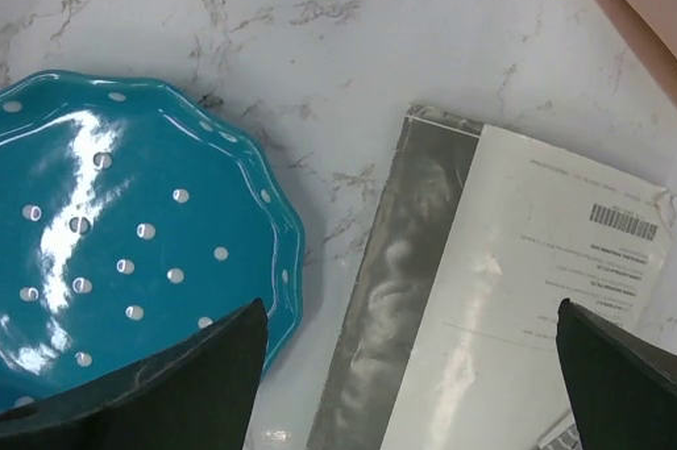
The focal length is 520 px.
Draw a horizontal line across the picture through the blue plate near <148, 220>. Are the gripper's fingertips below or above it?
below

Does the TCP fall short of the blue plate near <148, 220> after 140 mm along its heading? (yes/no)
no

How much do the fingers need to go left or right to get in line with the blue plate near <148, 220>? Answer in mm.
140 mm left

